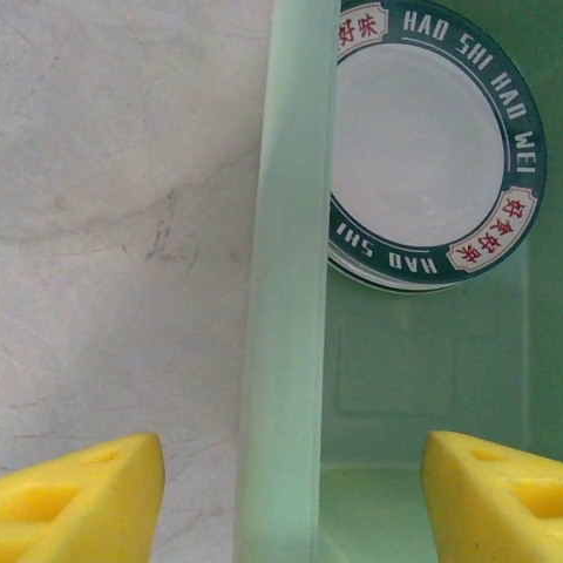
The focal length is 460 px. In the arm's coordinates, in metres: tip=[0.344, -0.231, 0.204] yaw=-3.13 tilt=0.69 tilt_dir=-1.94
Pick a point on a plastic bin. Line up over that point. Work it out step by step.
Plastic bin: pixel (542, 357)
Spot straight below the gripper: (197, 399)
Gap right in the picture: about 0.227 m
Gap up in the picture: about 0.022 m
Picture right, in the arm's axes = (cos(yaw), sin(yaw)) = (cos(-3.13), sin(-3.13)) = (-1.000, -0.012)
Picture up, in the arm's axes = (-sin(yaw), cos(yaw)) = (0.012, -1.000)
Move = gap right * picture right + gap up * picture up = 0.227 * (-1.000, -0.012) + 0.022 * (0.012, -1.000) = (-0.227, -0.025) m
New position = tip + move = (0.344, -0.231) + (-0.227, -0.025) = (0.117, -0.256) m
Length of the move = sqrt((-0.227)^2 + (-0.025)^2) = 0.228 m
Lined up already (within 0.02 m)? 0.228 >= 0.02, so no
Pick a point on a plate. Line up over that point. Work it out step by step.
Plate: pixel (440, 157)
Spot straight below the gripper: (197, 399)
Gap right in the picture: about 0.141 m
Gap up in the picture: about 0.145 m
Picture right, in the arm's axes = (cos(yaw), sin(yaw)) = (cos(-3.13), sin(-3.13)) = (-1.000, -0.012)
Picture up, in the arm's axes = (-sin(yaw), cos(yaw)) = (0.012, -1.000)
Move = gap right * picture right + gap up * picture up = 0.141 * (-1.000, -0.012) + 0.145 * (0.012, -1.000) = (-0.139, -0.147) m
New position = tip + move = (0.344, -0.231) + (-0.139, -0.147) = (0.205, -0.378) m
Length of the move = sqrt((-0.139)^2 + (-0.147)^2) = 0.202 m
Lined up already (within 0.02 m)? 0.202 >= 0.02, so no
